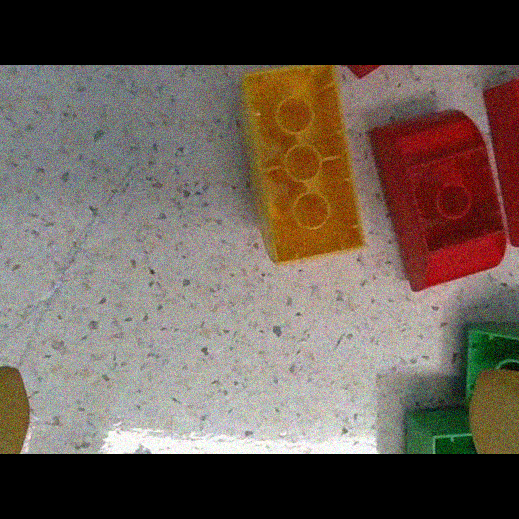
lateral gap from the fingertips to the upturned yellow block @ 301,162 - Right by 1.8 cm.
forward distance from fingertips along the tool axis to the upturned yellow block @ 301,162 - 9.1 cm.
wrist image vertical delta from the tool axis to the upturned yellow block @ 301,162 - Up by 1.1 cm.
